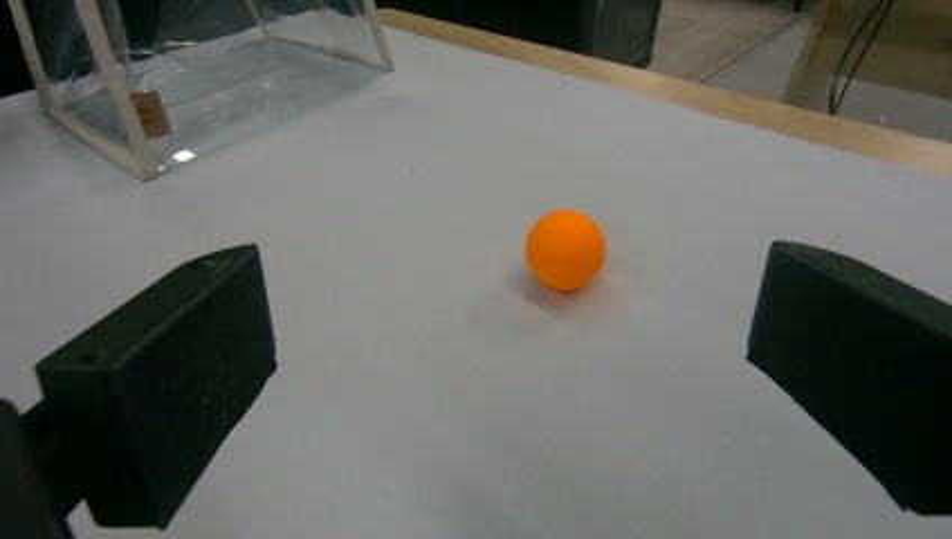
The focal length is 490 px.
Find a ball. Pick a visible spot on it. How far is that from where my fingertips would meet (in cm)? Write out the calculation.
Where the fingertips would meet: pixel (513, 307), depth ≈ 11.2 cm
Ball: pixel (566, 250), depth ≈ 23.1 cm
Ahead = object depth - fingertip depth = 23.1 - 11.2 = 11.9 cm
Right of the fingertips ≈ 3.5 cm
Down from the fingertips ≈ -1.8 cm
Total distance = √(ahead² + right² + down²) = √(11.9² + 3.5² + (-1.8)²) = 12.5 cm
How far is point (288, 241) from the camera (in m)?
0.295
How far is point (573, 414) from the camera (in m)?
0.202
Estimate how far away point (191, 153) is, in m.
0.377
